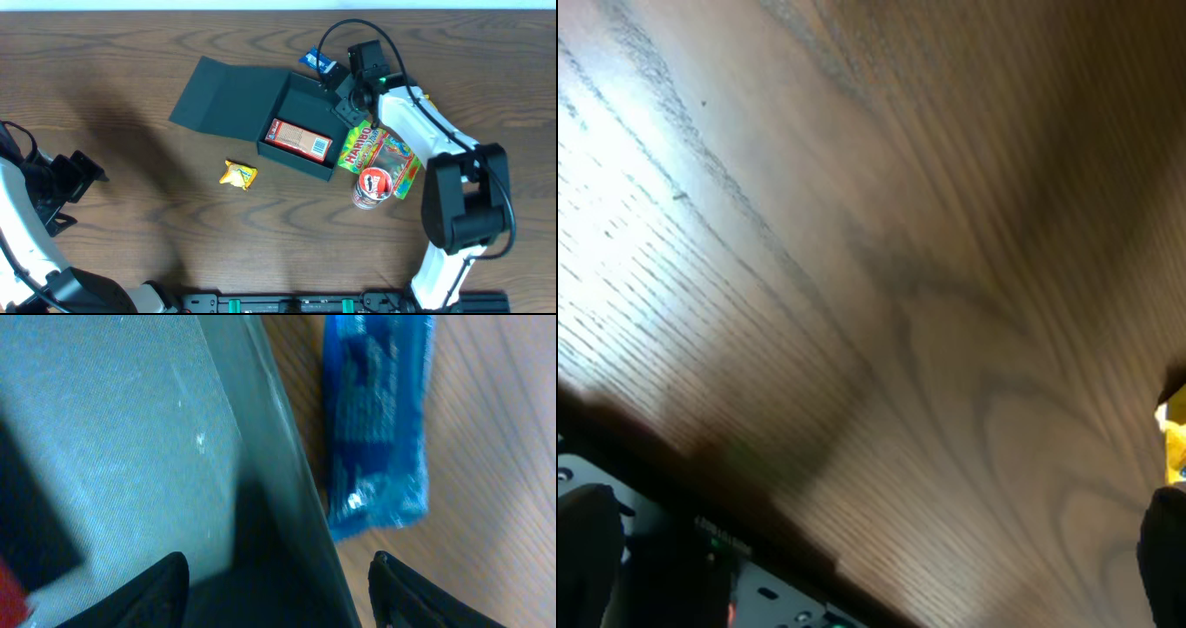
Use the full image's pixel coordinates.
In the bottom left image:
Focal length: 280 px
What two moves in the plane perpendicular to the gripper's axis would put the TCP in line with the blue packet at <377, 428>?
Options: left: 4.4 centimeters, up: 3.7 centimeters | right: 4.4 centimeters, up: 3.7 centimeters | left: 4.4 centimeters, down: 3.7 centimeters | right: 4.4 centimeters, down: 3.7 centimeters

right: 4.4 centimeters, up: 3.7 centimeters

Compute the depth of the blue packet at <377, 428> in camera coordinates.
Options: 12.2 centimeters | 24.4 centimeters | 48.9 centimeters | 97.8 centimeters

12.2 centimeters

